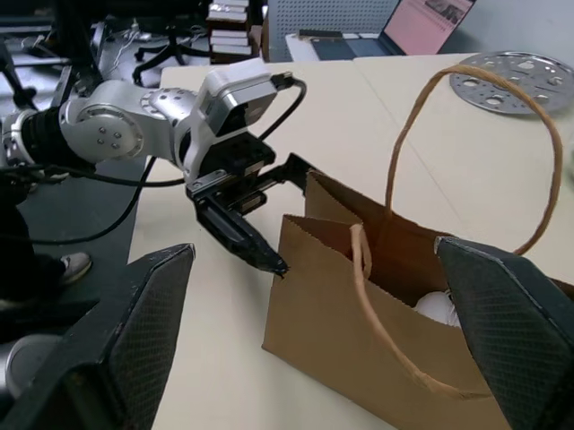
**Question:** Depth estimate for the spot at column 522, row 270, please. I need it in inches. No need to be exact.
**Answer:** about 3 inches

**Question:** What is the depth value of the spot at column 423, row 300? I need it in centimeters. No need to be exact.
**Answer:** about 27 centimeters

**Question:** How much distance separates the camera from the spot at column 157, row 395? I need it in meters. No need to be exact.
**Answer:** about 0.07 meters

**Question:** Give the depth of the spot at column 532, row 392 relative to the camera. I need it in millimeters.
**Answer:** about 65 millimeters

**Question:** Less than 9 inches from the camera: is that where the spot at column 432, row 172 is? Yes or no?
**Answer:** no

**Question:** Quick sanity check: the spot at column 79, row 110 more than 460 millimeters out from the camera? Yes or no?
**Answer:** no

